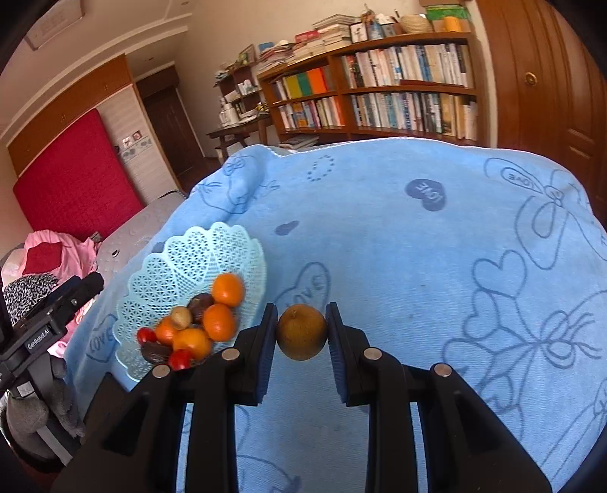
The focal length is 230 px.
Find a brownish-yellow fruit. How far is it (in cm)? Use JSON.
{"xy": [302, 325], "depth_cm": 10.8}
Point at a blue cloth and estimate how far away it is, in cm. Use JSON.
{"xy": [466, 257], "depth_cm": 20.6}
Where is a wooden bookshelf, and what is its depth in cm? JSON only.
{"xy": [351, 131], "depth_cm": 129.9}
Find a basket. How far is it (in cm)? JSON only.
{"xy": [171, 276], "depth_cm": 29.5}
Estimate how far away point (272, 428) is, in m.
0.15
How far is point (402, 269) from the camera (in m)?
0.23
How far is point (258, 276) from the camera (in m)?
0.23
